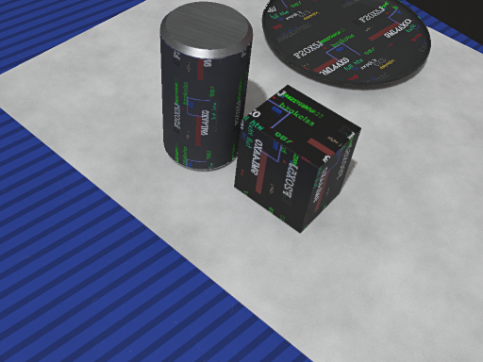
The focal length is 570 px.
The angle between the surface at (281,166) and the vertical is 0 degrees.
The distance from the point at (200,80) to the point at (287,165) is 8.5 cm.
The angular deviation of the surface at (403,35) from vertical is 89 degrees.
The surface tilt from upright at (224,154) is 0 degrees.
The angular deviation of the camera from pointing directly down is 41 degrees.
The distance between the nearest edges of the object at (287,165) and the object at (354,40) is 10.1 cm.
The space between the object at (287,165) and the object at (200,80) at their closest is 1.8 cm.
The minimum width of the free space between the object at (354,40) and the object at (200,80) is 9.9 cm.
